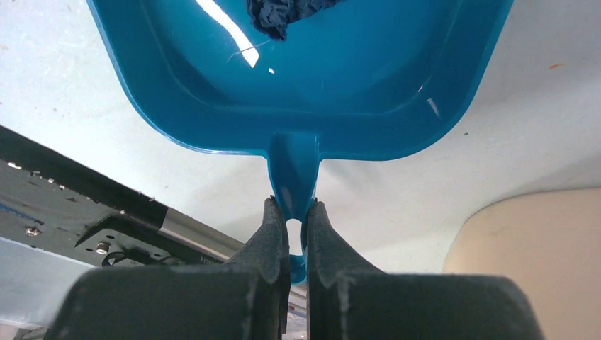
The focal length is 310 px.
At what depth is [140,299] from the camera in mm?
32

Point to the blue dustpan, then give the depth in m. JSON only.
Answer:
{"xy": [339, 70], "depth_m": 0.123}

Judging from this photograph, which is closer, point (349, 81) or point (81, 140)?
point (349, 81)

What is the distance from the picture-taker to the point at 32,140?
17.8 centimetres

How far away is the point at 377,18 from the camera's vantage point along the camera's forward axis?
11.0cm

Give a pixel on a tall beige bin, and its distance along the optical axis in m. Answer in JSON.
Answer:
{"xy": [538, 262], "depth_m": 0.169}

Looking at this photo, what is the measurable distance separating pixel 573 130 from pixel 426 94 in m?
0.093

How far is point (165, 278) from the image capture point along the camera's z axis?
34mm

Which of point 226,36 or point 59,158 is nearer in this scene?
point 226,36

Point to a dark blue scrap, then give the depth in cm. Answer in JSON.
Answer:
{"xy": [283, 15], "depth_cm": 9.9}

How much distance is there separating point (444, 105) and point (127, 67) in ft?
0.361

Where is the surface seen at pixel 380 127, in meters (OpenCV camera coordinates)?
(0.031, -0.017, 0.124)

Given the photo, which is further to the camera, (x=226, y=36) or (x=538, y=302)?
(x=538, y=302)

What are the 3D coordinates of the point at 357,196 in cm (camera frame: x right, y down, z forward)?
(3.6, 1.7, 20.2)

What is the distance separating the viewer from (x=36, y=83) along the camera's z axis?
0.461 feet

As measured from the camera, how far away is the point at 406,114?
12.3 centimetres

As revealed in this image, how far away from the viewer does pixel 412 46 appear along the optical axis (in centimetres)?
11.5

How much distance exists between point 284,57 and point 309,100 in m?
0.020

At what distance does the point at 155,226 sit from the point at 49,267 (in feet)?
0.555

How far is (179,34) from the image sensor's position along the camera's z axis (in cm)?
11.6
